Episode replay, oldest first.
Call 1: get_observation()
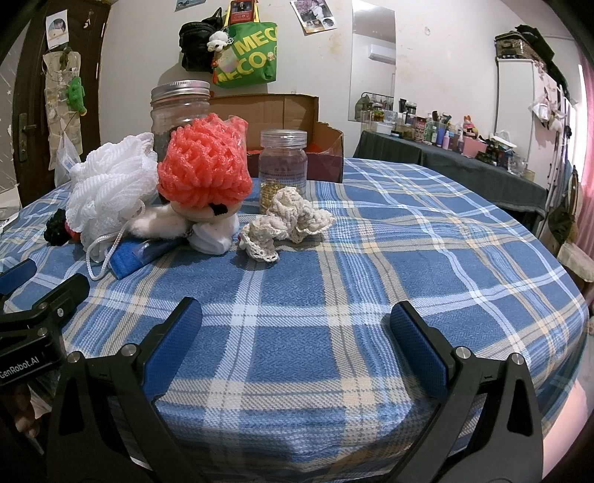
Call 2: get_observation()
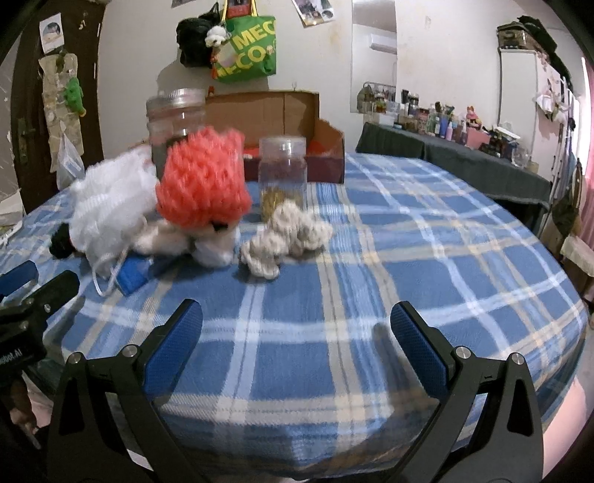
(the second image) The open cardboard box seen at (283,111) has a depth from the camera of 466 millimetres.
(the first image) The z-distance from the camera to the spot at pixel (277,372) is 78 millimetres.
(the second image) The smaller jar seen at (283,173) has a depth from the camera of 183 millimetres.
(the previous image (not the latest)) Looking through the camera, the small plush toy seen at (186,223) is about 138 millimetres away.
